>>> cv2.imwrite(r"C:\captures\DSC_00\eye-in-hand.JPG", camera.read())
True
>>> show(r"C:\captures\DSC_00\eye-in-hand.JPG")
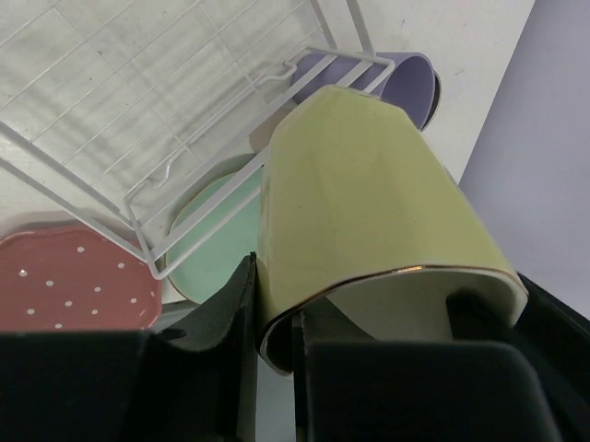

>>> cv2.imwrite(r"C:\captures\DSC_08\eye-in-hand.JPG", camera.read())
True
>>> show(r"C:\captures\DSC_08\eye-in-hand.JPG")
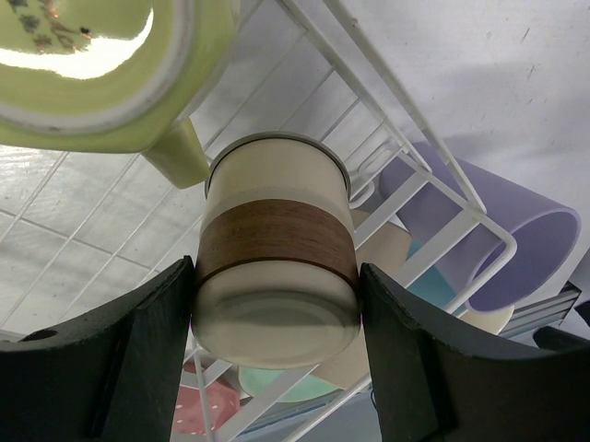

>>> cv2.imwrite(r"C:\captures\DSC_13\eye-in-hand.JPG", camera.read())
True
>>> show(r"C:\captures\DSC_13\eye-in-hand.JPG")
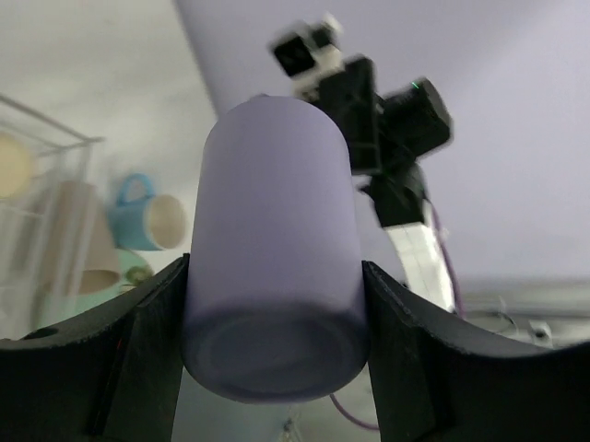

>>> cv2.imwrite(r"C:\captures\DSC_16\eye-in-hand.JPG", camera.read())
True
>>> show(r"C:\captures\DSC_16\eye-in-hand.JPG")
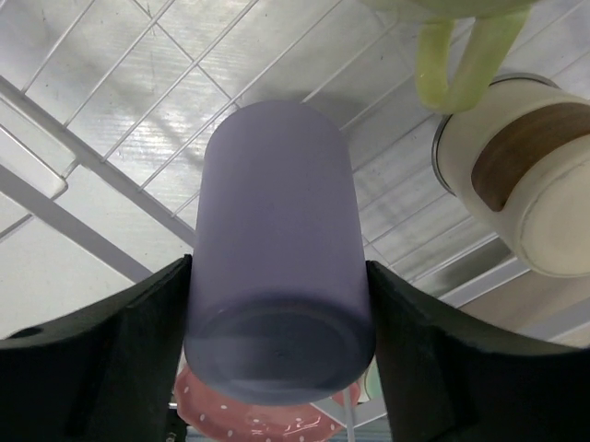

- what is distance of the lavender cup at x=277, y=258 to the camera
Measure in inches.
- 4.2 inches
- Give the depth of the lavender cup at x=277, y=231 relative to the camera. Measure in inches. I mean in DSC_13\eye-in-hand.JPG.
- 4.5 inches
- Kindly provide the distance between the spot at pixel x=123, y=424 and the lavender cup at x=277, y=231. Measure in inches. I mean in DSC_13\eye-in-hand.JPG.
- 2.5 inches
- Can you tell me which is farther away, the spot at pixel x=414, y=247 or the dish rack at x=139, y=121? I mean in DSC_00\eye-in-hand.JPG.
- the dish rack at x=139, y=121
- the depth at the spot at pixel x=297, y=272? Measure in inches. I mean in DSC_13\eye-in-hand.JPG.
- 4.1 inches
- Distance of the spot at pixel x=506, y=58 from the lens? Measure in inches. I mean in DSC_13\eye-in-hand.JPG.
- 24.4 inches
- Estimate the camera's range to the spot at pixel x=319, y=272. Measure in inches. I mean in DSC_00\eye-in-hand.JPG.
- 3.8 inches
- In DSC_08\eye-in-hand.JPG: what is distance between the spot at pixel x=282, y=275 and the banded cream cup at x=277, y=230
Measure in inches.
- 0.7 inches
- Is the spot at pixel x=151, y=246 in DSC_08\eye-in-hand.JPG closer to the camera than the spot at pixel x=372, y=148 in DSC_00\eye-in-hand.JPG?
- no
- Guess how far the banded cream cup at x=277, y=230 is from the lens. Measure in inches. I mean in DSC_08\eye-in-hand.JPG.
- 4.8 inches
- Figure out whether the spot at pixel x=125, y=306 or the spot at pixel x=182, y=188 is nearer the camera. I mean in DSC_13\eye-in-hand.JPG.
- the spot at pixel x=125, y=306
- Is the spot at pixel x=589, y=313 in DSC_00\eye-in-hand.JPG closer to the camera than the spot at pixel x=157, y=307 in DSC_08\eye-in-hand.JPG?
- no
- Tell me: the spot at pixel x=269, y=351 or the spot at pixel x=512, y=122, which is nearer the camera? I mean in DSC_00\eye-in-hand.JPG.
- the spot at pixel x=269, y=351
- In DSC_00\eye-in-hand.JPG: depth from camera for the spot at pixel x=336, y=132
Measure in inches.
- 5.3 inches
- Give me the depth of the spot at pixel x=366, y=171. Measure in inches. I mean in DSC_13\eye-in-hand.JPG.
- 11.9 inches
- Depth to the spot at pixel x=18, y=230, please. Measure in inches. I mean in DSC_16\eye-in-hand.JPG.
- 11.7 inches
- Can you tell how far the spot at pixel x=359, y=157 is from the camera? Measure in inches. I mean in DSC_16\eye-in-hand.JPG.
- 10.3 inches
